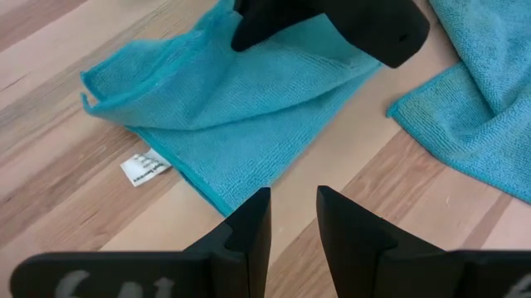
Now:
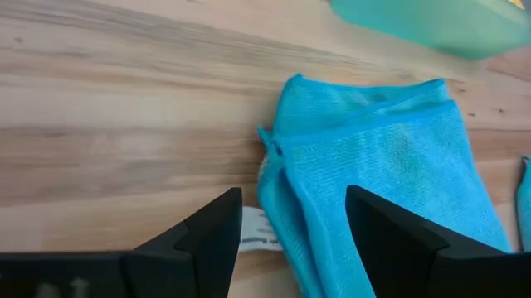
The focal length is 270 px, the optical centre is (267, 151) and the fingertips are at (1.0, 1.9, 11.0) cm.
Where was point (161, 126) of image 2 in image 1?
[55, 158]
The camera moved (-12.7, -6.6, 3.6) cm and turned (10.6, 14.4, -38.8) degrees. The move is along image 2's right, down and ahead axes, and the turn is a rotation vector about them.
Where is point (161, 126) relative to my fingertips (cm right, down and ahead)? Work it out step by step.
Match in image 1: (55, 158)
Lens distortion: small
With the camera's turn undone = (55, 158) rotated by (-10.6, -14.4, 38.8) degrees = (-29, 20)
Parallax in x = -29 - 161 = -190 px
Pixels from centre = -29 - 267 = -296 px
Depth = (focal length × move right - pixels from centre × move ahead) / parallax = (270 × (-12.7) - (-296) × 3.6) / (-190) = (-3429 - (-1065.6)) / (-190) = -2363.4 / (-190) = 12.4 cm
Right of the camera = (x - centre x) × depth / focal length = (161 - 267) × 12.4 / 270 = -4.9 cm
Down from the camera = (y - centre y) × depth / focal length = (126 - 151) × 12.4 / 270 = -1.1 cm
From the fingertips = (right, down, depth) - fingertips = (-4.9, -1.1, 12.4) - (1.0, 1.9, 11.0) = (-5.9, -3.0, 1.4) cm
Between the fingers? no
